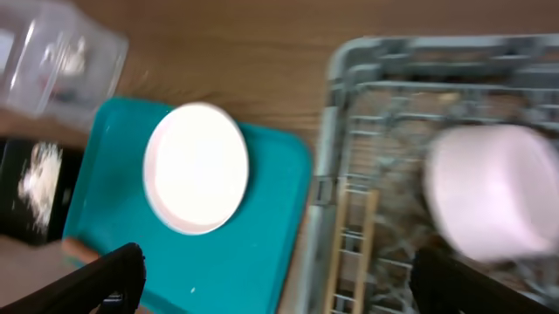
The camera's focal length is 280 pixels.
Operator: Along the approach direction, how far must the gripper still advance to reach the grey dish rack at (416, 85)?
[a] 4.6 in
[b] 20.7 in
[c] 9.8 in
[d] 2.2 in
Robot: [c]
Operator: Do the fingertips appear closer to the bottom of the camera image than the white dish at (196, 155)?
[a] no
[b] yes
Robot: [b]
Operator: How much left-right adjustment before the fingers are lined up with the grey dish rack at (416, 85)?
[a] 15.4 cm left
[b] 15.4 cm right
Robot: [b]
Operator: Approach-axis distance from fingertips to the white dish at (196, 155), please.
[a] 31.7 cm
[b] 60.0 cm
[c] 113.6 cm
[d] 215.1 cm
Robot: [a]
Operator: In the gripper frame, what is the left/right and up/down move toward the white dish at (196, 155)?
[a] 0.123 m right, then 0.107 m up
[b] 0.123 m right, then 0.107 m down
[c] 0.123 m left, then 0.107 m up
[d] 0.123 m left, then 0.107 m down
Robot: [d]
